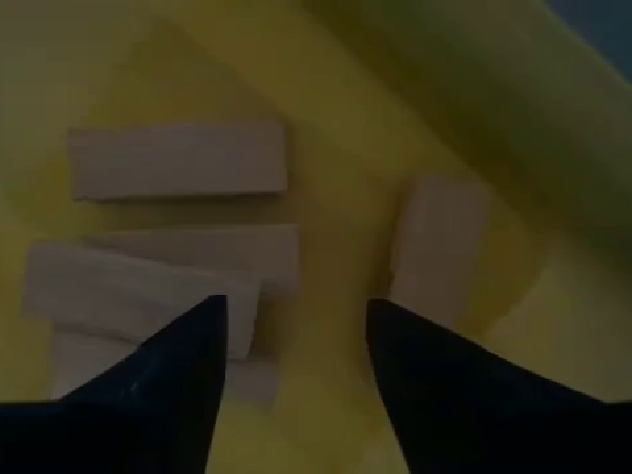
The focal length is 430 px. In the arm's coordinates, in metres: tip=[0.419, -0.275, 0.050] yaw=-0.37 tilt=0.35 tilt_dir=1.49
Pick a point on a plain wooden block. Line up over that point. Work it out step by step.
Plain wooden block: at (184, 158)
Where the gripper would land: (302, 291)
Error right in the image ≈ -0.040 m
Error up in the image ≈ 0.045 m
Image right, in the arm's axes = (cos(yaw), sin(yaw)) = (cos(-0.37), sin(-0.37)) = (0.932, -0.362)
Image up, in the arm's axes = (-sin(yaw), cos(yaw)) = (0.362, 0.932)
Move = error right * image right + error up * image up = -0.040 * (0.932, -0.362) + 0.045 * (0.362, 0.932) = (-0.021, 0.056) m
New position = tip + move = (0.419, -0.275) + (-0.021, 0.056) = (0.398, -0.219) m
Distance to move = sqrt((-0.021)^2 + 0.056^2) = 0.060 m
Lined up before the move (within 0.02 m)? 0.060 >= 0.02, so no
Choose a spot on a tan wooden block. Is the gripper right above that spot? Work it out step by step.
Tan wooden block: at (249, 249)
Where the gripper would land: (302, 291)
Error right in the image ≈ -0.017 m
Error up in the image ≈ 0.014 m
Image right, in the arm's axes = (cos(yaw), sin(yaw)) = (cos(-0.37), sin(-0.37)) = (0.932, -0.362)
Image up, in the arm's axes = (-sin(yaw), cos(yaw)) = (0.362, 0.932)
Move = error right * image right + error up * image up = -0.017 * (0.932, -0.362) + 0.014 * (0.362, 0.932) = (-0.011, 0.019) m
New position = tip + move = (0.419, -0.275) + (-0.011, 0.019) = (0.408, -0.256) m
Distance to move = sqrt((-0.011)^2 + 0.019^2) = 0.022 m
Lined up (within 0.02 m)? 0.022 >= 0.02, so no
